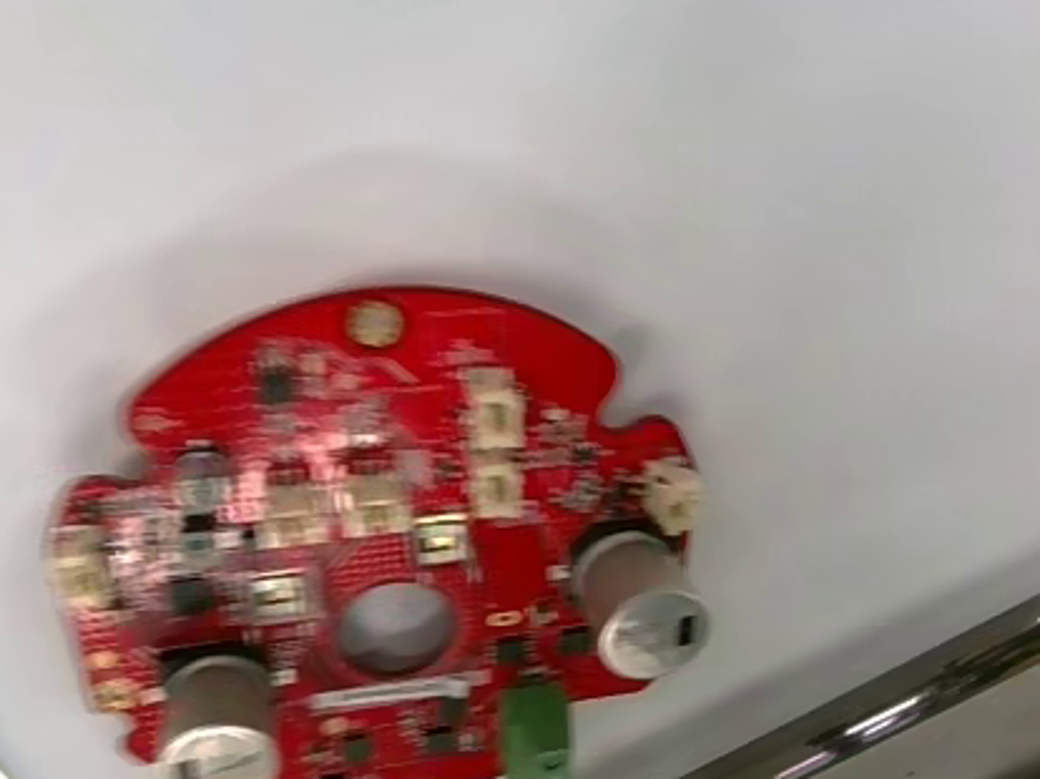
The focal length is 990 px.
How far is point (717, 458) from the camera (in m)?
0.157
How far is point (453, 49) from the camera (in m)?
0.131
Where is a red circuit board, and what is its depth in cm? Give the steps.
Position in the image: (483, 456)
Endpoints: (70, 486), (570, 586)
Size in pixels = √((570 - 70)² + (586 - 486)²) = 510 px
Physical size ≈ 7.3 cm
Distance = focal length · physical size / size in pixels = 990 · 7.3 / 510 = 14.2 cm
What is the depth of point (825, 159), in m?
0.144
